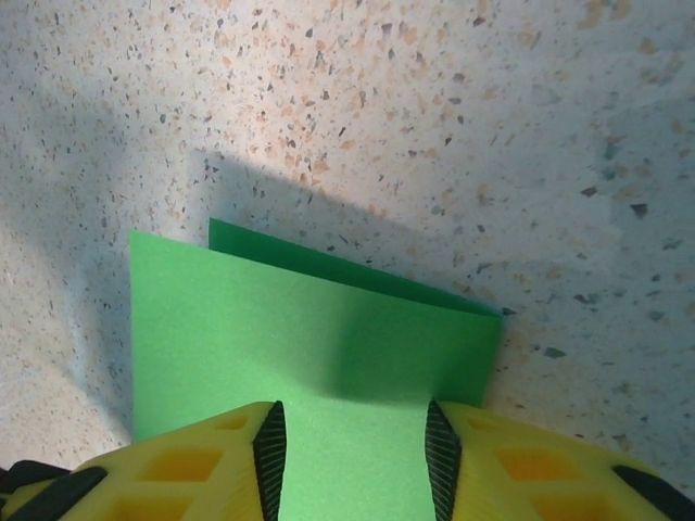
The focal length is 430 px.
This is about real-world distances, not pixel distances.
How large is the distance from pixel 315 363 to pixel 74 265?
0.158m

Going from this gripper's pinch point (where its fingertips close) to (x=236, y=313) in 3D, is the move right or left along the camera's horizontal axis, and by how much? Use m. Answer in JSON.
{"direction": "left", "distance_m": 0.034}

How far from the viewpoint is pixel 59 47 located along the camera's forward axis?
17.5 cm

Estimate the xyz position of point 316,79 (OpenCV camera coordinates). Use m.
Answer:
(-0.008, -0.046, 0.106)

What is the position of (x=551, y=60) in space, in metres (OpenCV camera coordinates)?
(0.036, -0.037, 0.076)

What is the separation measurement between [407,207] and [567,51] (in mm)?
42

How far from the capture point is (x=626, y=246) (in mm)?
75

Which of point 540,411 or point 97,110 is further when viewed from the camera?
point 97,110

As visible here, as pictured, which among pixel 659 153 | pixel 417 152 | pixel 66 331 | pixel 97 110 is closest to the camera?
pixel 659 153

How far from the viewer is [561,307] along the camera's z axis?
83 mm

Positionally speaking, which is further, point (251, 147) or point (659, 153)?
point (251, 147)

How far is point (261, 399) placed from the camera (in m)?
0.126

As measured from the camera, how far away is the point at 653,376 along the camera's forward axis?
0.249 ft

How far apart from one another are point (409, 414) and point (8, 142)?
9.96 inches

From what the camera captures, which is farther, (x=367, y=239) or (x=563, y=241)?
(x=367, y=239)

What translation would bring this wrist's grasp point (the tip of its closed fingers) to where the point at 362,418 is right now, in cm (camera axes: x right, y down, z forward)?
(0.2, 0.4, 1.4)

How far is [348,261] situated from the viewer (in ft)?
0.361

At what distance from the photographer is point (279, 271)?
111 millimetres

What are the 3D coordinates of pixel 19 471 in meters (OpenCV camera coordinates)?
(-0.122, 0.076, 0.155)

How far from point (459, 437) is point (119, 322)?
168mm

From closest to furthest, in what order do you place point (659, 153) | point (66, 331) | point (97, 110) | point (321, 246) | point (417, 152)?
point (659, 153) → point (417, 152) → point (321, 246) → point (97, 110) → point (66, 331)

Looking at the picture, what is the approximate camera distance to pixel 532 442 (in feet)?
0.231

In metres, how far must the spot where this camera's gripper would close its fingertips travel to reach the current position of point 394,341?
0.020

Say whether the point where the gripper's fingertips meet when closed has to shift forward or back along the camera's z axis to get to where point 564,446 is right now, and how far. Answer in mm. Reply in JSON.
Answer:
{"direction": "back", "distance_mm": 24}

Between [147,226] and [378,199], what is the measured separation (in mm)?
104

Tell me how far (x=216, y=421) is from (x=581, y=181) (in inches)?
3.17

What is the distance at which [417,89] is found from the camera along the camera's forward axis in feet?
0.300
